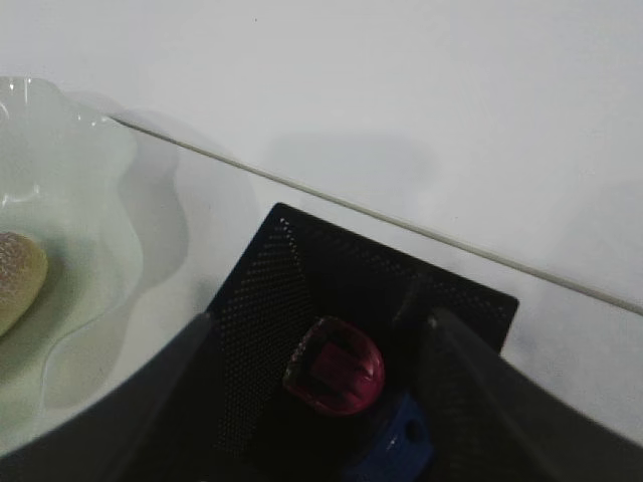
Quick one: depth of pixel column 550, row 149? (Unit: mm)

The depth is 270 millimetres.

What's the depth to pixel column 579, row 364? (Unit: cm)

The camera is 21.5 centimetres from pixel column 579, row 364.

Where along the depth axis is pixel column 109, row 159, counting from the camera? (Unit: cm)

Maybe 24.6 centimetres.

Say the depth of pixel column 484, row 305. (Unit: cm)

12.8 centimetres, roughly.

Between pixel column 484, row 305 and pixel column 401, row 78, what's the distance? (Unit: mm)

Roughly 210 millimetres.

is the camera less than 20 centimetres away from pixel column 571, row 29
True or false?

False.

